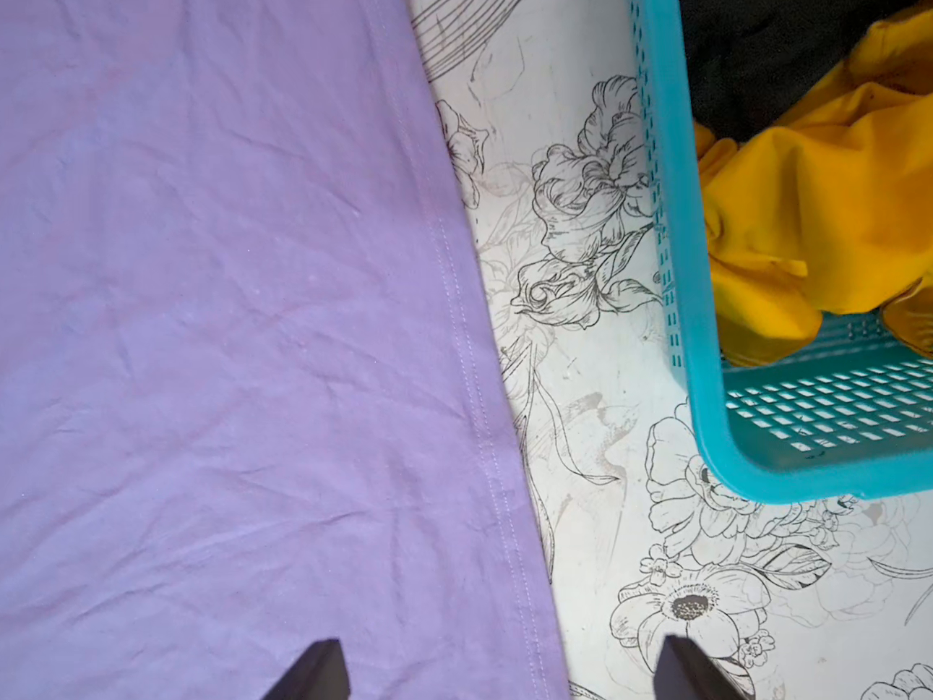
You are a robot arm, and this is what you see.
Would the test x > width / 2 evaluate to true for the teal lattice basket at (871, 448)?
Yes
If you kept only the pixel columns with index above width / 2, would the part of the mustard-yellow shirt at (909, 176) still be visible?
Yes
